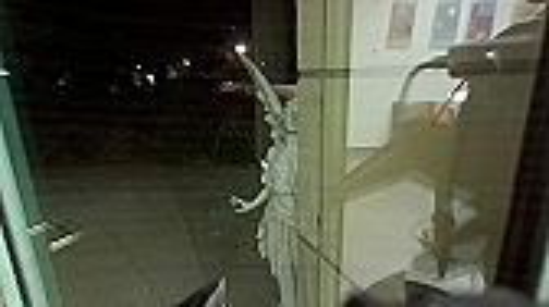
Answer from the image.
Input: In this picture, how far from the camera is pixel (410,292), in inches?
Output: about 4.1 in
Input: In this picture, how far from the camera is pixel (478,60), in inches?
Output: about 12.6 in
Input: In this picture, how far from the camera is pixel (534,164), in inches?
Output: about 12.9 in
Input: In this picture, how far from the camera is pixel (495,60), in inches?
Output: about 12.5 in
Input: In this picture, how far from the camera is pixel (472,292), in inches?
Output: about 15.2 in
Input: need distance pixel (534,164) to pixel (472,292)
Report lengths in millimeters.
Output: about 182 mm
